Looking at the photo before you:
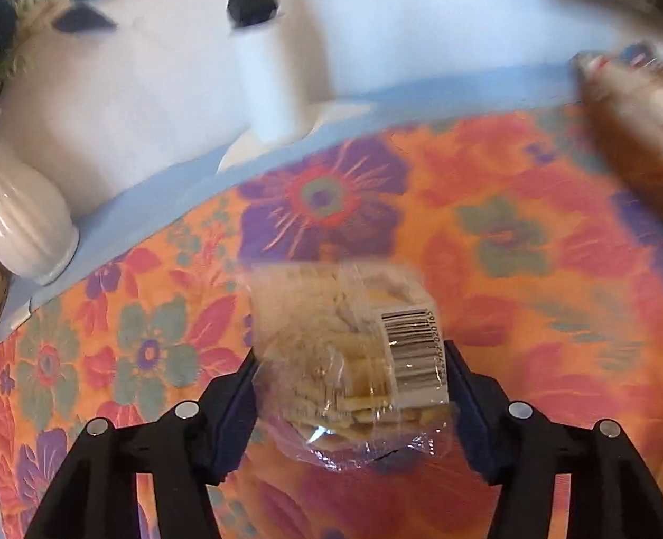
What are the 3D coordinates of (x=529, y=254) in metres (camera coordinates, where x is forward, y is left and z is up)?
(0.163, -0.114, 0.008)

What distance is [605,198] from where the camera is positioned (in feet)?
0.58

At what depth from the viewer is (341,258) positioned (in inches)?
6.92

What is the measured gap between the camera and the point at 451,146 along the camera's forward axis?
0.21m

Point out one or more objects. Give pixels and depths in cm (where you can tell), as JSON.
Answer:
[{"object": "white lamp post", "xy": [268, 75], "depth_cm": 19.9}, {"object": "white vase", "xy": [9, 212]}, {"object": "flowered orange cloth", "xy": [511, 318], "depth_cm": 14.5}]

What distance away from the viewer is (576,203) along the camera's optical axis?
0.18m

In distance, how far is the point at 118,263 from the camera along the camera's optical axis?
206 mm

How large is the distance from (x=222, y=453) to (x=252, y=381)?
0.101 ft

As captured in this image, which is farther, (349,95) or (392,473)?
(349,95)

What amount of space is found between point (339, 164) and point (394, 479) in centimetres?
17.7

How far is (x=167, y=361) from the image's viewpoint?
162 mm

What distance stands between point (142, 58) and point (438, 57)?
1.021 feet

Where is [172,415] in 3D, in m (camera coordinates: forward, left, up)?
(0.072, 0.043, -0.038)

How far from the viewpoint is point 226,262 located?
18.8cm

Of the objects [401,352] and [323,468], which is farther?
[323,468]

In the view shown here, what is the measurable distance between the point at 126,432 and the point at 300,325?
64 millimetres

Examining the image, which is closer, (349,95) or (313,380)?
(313,380)

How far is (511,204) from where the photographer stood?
7.26 inches
